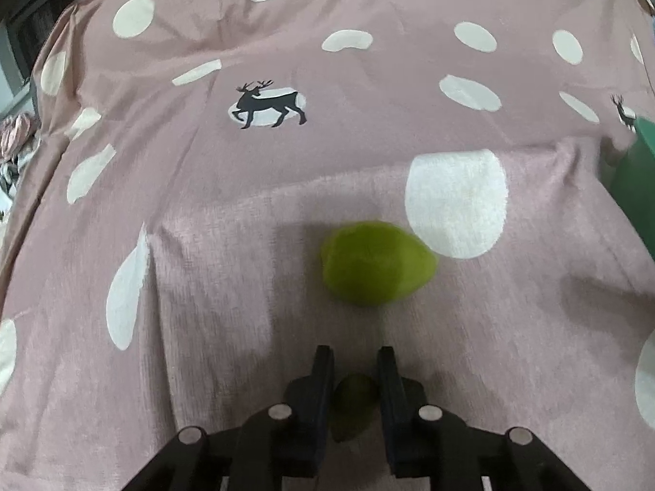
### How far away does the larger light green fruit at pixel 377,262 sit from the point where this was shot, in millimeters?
About 115 mm

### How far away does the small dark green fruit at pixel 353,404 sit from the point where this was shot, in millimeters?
About 115 mm

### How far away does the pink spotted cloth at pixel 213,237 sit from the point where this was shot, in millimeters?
About 127 mm

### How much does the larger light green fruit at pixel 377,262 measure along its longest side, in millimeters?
About 50 mm

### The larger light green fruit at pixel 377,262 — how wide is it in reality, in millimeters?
About 36 mm

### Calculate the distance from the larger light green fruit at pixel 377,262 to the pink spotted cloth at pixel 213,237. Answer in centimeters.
About 7.8 cm

